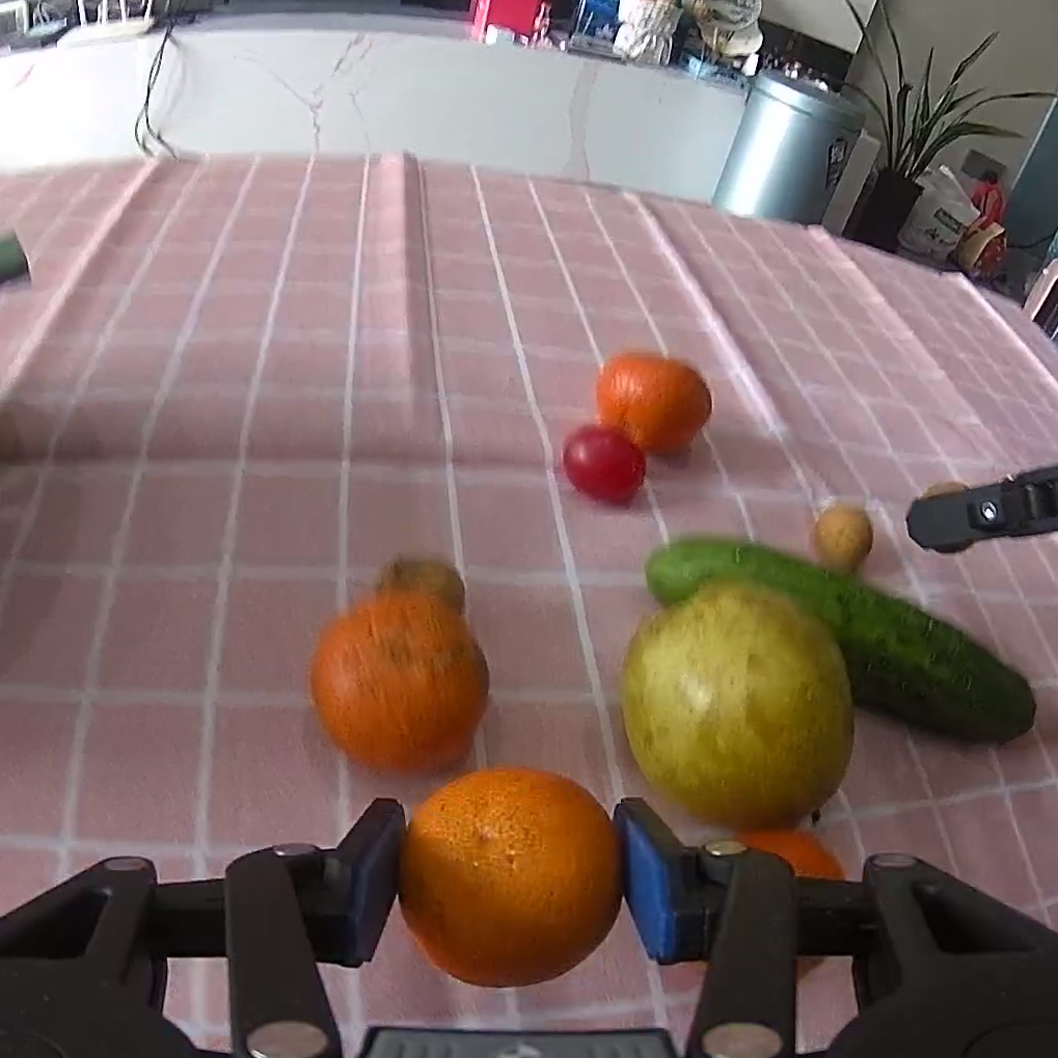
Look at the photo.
[request] Slicing the image top to bottom at a point between the cucumber and the red tomato seen at (602, 462), would the red tomato seen at (602, 462) be in the left or right half?
[reply] left
[request] When the cucumber is dragged toward the photo's centre, which side of it trails, right or left?
[reply] right
[request] Scanning the photo bottom row first and moving up, which gets encountered earlier, the cucumber or the red tomato seen at (602, 462)?
[reply] the cucumber
[request] With y measured upward from the image's bottom edge, which of the cucumber or the red tomato seen at (602, 462) comes first when sorting by y descending?
[reply] the red tomato
